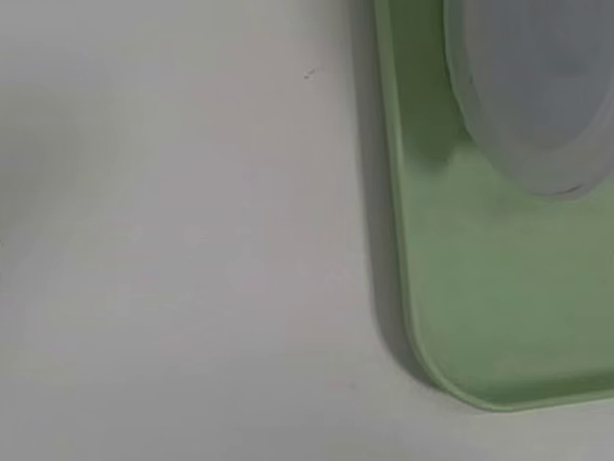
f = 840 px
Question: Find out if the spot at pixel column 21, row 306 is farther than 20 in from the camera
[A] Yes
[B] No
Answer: [B]

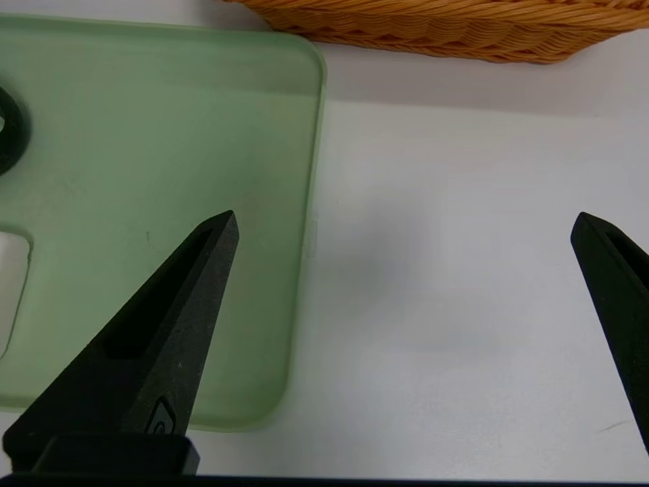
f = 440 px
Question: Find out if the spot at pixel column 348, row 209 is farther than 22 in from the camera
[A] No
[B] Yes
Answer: [A]

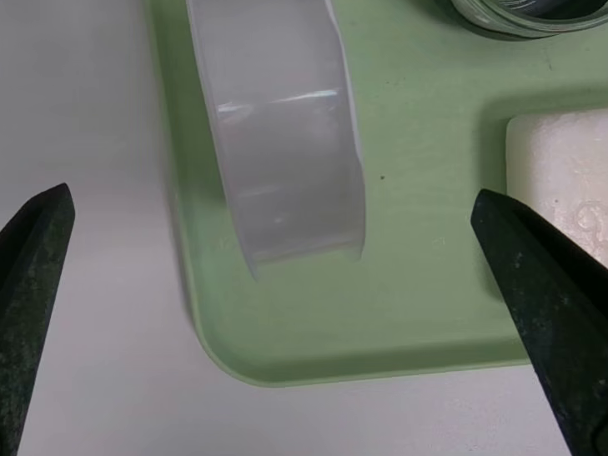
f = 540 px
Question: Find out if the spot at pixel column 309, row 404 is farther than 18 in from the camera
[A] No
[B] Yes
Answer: [A]

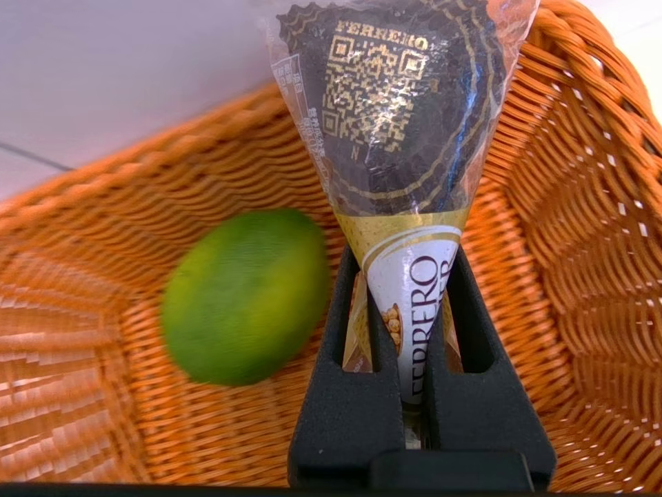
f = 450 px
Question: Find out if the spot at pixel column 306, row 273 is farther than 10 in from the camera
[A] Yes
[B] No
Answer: [B]

